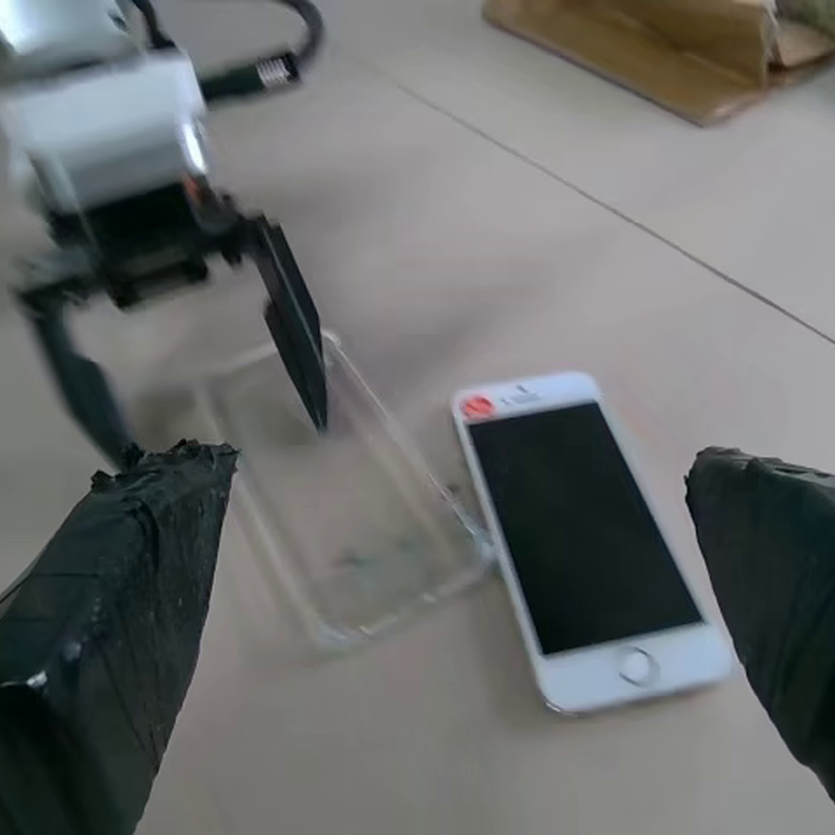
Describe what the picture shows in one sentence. A white smartphone and a clear phone case lie on a pale surface, with dark gripper fingers at the edges, another robot gripper reaching in from the upper left, and a piece of brown cardboard in the upper right.
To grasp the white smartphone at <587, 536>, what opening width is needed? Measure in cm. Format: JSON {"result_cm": 5.3}
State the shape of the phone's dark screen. The screen is rectangular.
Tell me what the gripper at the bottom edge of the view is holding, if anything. Nothing, its jaws are open.
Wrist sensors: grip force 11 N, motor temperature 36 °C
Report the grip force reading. 11 N
